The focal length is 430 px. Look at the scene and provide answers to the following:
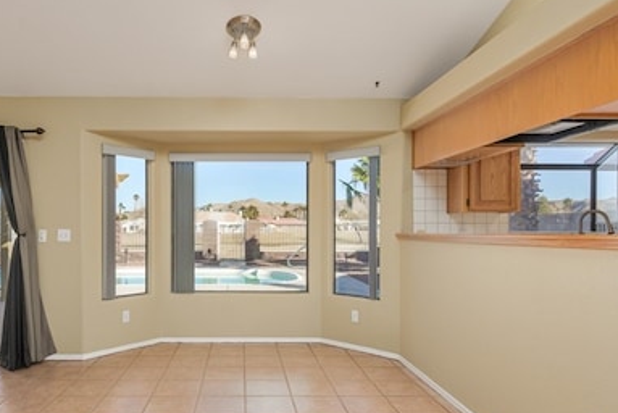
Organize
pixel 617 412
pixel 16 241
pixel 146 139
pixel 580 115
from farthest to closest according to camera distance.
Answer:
pixel 146 139 > pixel 16 241 > pixel 580 115 > pixel 617 412

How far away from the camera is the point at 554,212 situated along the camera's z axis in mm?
5089

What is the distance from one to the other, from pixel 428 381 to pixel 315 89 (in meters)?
2.79

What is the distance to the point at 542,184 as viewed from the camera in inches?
201

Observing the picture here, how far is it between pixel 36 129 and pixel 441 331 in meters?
4.08

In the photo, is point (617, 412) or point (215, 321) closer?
point (617, 412)

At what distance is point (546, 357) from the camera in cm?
240

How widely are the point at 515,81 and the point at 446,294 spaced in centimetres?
158

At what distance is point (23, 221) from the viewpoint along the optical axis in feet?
12.2

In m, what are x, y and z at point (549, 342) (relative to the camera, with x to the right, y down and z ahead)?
(1.22, 0.71, 2.38)

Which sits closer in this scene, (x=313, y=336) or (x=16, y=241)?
(x=16, y=241)

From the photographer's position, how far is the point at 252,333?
15.5ft

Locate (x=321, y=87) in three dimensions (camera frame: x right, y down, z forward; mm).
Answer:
(83, -1107, 4167)

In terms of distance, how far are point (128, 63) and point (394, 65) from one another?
7.64ft

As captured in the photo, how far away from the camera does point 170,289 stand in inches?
184

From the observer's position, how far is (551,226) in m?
5.05

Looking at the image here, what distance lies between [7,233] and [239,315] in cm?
257

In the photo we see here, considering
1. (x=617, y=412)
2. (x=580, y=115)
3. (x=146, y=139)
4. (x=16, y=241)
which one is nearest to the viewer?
(x=617, y=412)

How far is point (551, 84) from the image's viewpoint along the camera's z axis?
101 inches

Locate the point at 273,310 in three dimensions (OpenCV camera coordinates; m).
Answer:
(-0.43, 1.19, 4.79)

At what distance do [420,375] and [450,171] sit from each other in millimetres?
1919

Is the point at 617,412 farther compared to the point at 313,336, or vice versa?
the point at 313,336

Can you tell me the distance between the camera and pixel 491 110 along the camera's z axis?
312 cm
